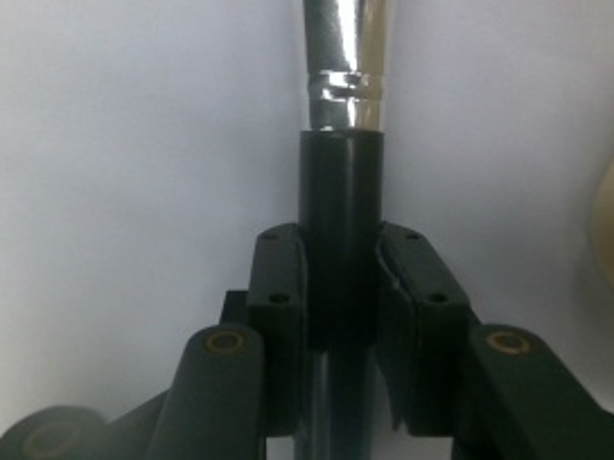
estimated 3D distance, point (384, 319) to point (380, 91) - 3.7 centimetres
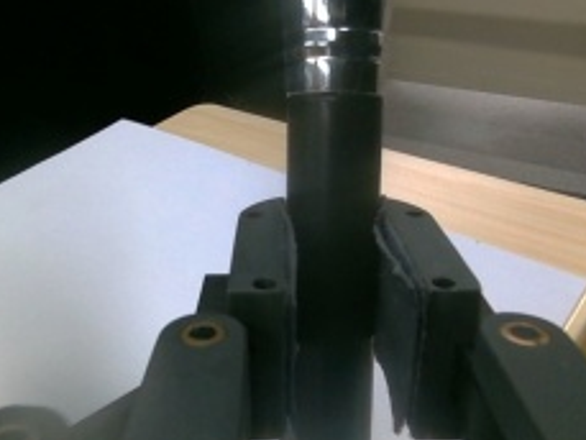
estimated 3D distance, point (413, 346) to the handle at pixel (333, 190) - 2.5 centimetres
